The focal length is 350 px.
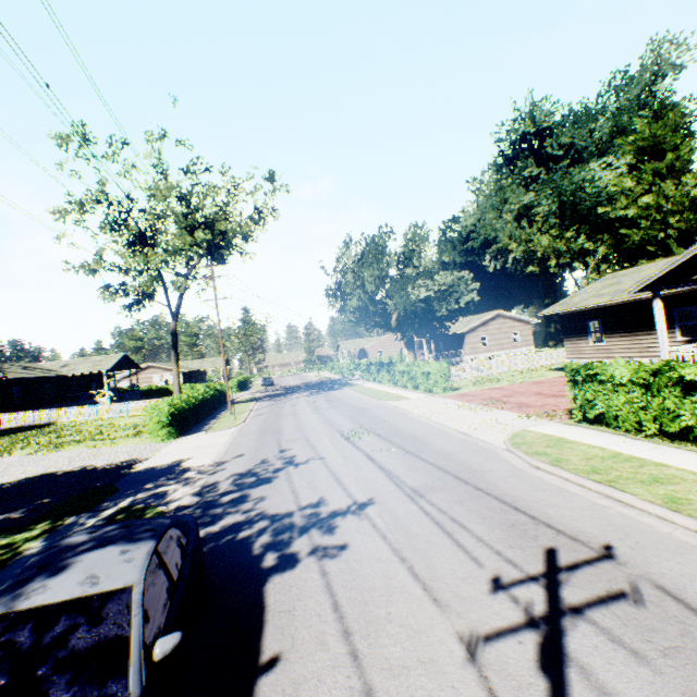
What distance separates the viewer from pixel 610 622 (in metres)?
4.04

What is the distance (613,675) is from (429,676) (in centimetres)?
179

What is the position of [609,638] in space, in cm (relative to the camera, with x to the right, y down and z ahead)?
(287, 319, 383)

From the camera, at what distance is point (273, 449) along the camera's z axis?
14.4 meters

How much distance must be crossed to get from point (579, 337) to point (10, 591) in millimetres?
27127

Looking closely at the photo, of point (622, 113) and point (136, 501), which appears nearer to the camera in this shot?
point (136, 501)

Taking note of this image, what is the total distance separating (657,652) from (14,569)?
1060 centimetres

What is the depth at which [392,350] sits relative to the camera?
78188 mm

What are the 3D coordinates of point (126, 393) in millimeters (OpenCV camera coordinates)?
(-30982, 6318, 48719)

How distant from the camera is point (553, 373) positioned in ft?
86.4

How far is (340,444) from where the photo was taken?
1368cm

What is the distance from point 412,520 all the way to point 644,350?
19397 mm

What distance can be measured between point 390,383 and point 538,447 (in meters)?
22.1

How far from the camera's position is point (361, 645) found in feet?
13.7

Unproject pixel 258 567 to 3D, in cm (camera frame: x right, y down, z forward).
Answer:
(-157, 384, 610)

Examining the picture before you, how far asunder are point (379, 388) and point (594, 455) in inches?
896

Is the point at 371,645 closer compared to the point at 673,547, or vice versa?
the point at 371,645

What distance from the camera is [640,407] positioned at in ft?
34.3

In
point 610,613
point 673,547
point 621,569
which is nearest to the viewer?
point 610,613

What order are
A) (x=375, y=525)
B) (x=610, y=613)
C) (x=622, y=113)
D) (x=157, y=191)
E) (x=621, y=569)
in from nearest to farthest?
(x=610, y=613) → (x=621, y=569) → (x=375, y=525) → (x=157, y=191) → (x=622, y=113)

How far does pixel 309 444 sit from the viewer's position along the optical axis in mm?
14336

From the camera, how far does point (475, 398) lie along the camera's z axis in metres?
20.1

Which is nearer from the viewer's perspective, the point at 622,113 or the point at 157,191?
the point at 157,191
